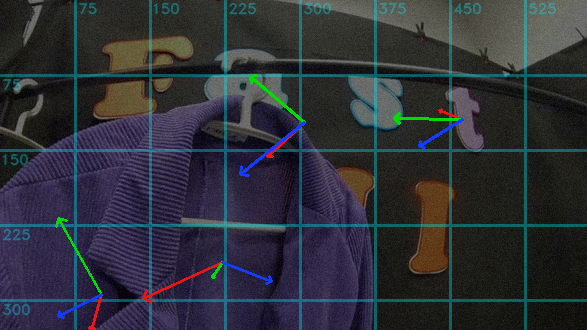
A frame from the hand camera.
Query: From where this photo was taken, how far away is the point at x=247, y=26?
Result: about 38.5 inches
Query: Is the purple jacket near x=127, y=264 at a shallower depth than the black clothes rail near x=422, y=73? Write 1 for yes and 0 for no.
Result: 1
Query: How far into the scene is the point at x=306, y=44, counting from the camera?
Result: about 39.4 inches
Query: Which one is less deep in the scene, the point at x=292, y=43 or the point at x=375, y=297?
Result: the point at x=375, y=297
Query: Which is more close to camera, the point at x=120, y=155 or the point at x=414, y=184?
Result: the point at x=120, y=155
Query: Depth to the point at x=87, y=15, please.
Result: about 33.7 inches
